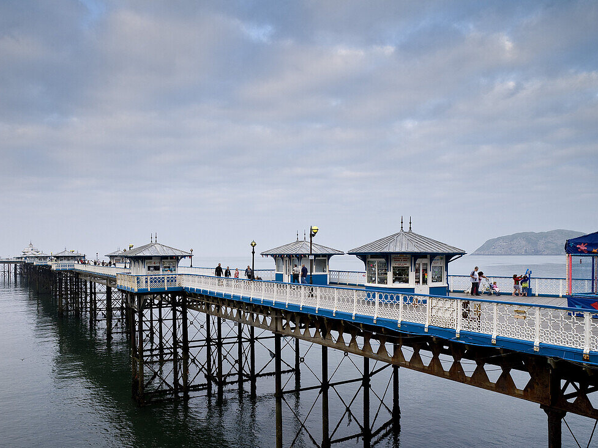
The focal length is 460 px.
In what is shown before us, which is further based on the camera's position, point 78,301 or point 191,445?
point 78,301

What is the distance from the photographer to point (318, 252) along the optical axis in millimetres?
23633

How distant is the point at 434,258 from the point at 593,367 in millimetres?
7750

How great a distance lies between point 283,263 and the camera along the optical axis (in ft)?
83.1

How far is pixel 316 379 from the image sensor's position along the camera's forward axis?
96.8ft

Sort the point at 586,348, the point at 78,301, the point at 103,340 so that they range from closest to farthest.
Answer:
the point at 586,348 < the point at 103,340 < the point at 78,301

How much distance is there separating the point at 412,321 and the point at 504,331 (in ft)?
8.77

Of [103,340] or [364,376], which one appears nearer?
[364,376]

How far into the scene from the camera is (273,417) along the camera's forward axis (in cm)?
2358

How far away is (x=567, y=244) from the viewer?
13.2 m

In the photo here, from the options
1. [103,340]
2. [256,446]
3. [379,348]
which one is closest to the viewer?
[379,348]

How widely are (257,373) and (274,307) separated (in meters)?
14.0

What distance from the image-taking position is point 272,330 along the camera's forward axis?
1939 centimetres

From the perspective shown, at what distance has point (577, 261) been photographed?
14.9 meters

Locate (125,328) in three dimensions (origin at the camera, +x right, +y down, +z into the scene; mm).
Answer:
(-18755, 11321, 49267)

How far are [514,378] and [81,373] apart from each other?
2974 cm

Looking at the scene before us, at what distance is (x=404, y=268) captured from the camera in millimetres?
16556

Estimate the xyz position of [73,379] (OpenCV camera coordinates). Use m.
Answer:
(-15.11, 10.49, 30.52)

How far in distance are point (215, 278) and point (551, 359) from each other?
53.3 ft

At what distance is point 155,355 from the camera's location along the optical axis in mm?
28676

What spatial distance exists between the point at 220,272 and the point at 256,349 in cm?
1363

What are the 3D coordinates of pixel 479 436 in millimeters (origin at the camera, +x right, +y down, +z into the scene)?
(8379, 9875, 21693)

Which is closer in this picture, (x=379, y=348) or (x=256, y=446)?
(x=379, y=348)
